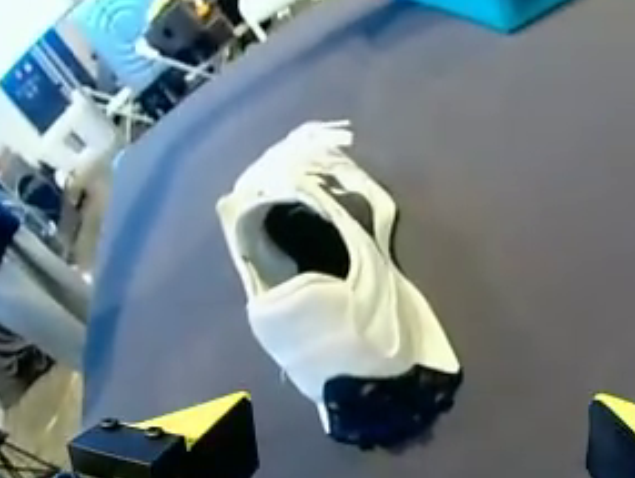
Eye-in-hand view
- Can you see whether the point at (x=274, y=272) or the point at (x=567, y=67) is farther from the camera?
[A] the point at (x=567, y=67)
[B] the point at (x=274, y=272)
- [A] the point at (x=567, y=67)
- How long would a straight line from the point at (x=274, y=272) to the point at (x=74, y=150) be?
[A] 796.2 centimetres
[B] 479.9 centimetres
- [B] 479.9 centimetres
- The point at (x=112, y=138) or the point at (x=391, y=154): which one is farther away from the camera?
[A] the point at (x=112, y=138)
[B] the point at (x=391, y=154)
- [A] the point at (x=112, y=138)
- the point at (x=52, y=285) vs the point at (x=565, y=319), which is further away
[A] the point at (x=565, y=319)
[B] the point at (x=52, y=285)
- [B] the point at (x=52, y=285)
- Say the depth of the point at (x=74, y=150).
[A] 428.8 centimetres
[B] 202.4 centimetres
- [A] 428.8 centimetres
